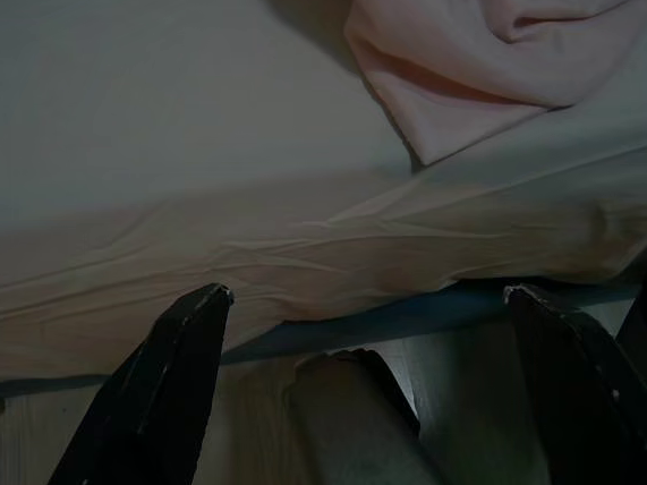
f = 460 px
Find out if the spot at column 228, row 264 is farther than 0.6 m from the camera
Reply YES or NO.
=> NO.
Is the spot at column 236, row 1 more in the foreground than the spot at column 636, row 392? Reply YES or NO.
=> NO.
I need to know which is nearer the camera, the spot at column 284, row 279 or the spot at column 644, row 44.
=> the spot at column 644, row 44
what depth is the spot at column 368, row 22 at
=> Maybe 0.187 m.
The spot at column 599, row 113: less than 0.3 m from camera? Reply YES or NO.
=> YES.
